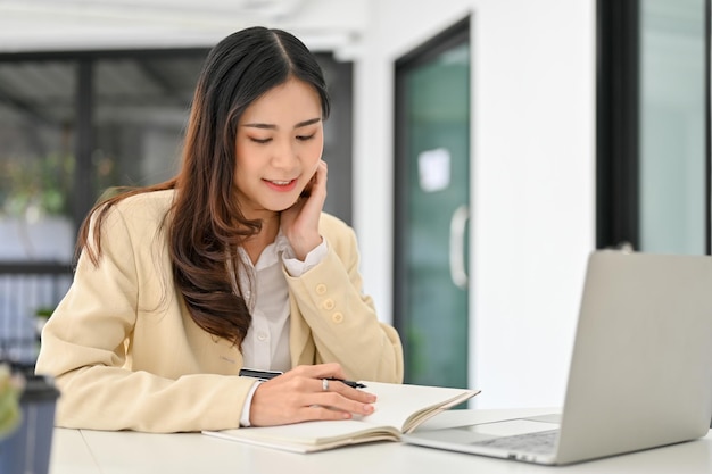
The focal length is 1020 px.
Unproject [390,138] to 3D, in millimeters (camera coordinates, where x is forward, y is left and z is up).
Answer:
(5523, -188, 538)

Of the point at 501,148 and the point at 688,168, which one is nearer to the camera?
the point at 688,168

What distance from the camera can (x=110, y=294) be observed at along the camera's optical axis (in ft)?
5.14

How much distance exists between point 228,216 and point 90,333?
0.33 metres

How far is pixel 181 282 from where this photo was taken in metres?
1.67

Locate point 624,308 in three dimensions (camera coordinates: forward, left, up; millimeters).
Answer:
(1130, -299, -80)

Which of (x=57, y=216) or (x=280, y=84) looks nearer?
(x=280, y=84)

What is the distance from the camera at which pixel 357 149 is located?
588 centimetres

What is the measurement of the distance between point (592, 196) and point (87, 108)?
3.72 metres

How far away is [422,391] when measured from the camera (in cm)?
150

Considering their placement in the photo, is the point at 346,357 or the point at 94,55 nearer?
the point at 346,357

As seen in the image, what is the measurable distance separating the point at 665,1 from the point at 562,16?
38 centimetres

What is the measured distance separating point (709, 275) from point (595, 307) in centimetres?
26

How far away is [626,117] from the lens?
3.38 m

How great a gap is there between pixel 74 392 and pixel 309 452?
1.28ft

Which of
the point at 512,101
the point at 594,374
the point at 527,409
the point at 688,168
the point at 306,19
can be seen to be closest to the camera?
the point at 594,374

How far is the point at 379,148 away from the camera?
5602mm

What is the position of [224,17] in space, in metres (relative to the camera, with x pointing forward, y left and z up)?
(5.38, 0.69, 1.16)

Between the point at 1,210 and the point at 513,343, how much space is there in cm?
360

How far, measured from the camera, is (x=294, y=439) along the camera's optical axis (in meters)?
1.22

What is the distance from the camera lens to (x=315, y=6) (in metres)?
5.54

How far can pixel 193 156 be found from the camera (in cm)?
172

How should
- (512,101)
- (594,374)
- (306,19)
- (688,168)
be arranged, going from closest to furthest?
(594,374) → (688,168) → (512,101) → (306,19)
